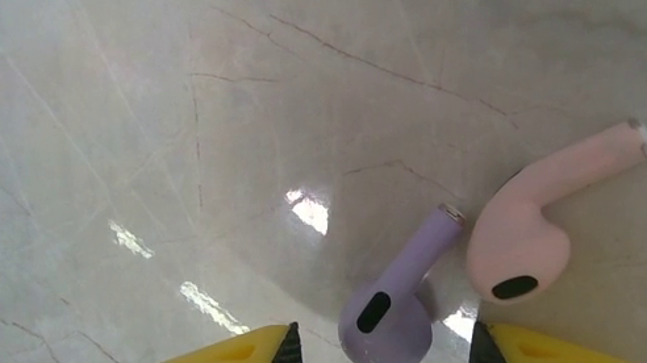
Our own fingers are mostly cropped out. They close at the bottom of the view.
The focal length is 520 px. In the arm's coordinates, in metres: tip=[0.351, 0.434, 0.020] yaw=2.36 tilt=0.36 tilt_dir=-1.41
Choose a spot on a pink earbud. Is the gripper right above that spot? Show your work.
Pink earbud: pixel (530, 234)
Spot straight below the gripper: (384, 351)
Offset right in the picture: about 0.023 m
Offset up in the picture: about 0.025 m
Picture right, in the arm's axes = (cos(yaw), sin(yaw)) = (cos(2.36), sin(2.36)) = (-0.710, 0.704)
Picture up, in the arm's axes = (-sin(yaw), cos(yaw)) = (-0.704, -0.710)
Move = offset right * picture right + offset up * picture up = 0.023 * (-0.710, 0.704) + 0.025 * (-0.704, -0.710) = (-0.034, -0.002) m
New position = tip + move = (0.351, 0.434) + (-0.034, -0.002) = (0.317, 0.432) m
Length of the move = sqrt((-0.034)^2 + (-0.002)^2) = 0.034 m
Lined up (within 0.02 m)? 0.034 >= 0.02, so no
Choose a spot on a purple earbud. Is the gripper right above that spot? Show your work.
Purple earbud: pixel (389, 318)
Spot straight below the gripper: (384, 351)
Offset right in the picture: about 0.002 m
Offset up in the picture: about 0.011 m
Picture right, in the arm's axes = (cos(yaw), sin(yaw)) = (cos(2.36), sin(2.36)) = (-0.710, 0.704)
Picture up, in the arm's axes = (-sin(yaw), cos(yaw)) = (-0.704, -0.710)
Move = offset right * picture right + offset up * picture up = 0.002 * (-0.710, 0.704) + 0.011 * (-0.704, -0.710) = (-0.009, -0.006) m
New position = tip + move = (0.351, 0.434) + (-0.009, -0.006) = (0.342, 0.428) m
Length of the move = sqrt((-0.009)^2 + (-0.006)^2) = 0.011 m
Lined up (within 0.02 m)? 0.011 < 0.02, so yes
